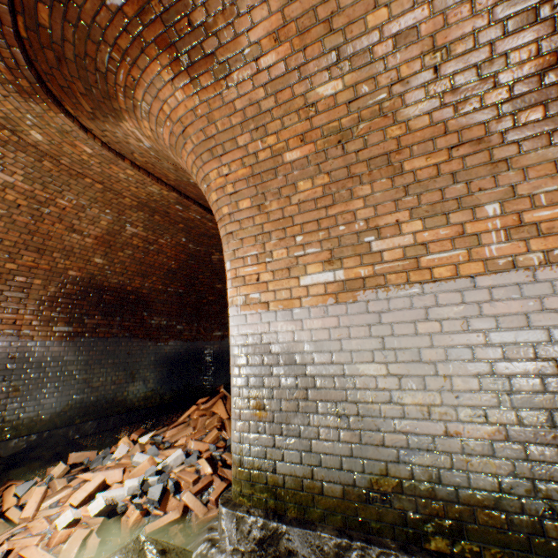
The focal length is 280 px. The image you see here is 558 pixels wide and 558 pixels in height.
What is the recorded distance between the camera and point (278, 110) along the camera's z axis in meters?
2.42

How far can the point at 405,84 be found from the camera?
2039mm

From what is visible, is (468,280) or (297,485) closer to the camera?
(468,280)

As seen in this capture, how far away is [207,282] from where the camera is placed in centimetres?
856

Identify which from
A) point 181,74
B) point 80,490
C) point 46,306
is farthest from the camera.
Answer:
point 46,306

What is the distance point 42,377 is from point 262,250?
5.27 meters

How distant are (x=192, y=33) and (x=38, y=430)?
254 inches

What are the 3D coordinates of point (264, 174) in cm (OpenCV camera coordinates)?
(-14, -97, 263)

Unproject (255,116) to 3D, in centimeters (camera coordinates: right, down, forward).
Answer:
(-21, -144, 250)

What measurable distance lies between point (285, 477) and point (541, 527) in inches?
61.0

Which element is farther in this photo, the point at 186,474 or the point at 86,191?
the point at 86,191

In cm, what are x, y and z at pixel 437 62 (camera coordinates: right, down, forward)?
(109, -149, 194)

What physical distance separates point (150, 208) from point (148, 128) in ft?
9.36

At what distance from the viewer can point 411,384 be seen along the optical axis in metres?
1.95

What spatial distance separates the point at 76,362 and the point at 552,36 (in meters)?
7.65

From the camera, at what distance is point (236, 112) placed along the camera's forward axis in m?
2.54

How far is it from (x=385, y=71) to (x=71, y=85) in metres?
3.23

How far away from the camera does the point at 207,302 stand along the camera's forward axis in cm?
885

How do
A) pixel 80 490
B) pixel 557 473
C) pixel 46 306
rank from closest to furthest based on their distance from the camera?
1. pixel 557 473
2. pixel 80 490
3. pixel 46 306

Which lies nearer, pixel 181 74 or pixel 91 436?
pixel 181 74

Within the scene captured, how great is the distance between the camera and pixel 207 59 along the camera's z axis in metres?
2.39

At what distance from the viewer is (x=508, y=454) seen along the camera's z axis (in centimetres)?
166

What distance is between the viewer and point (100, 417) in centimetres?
595
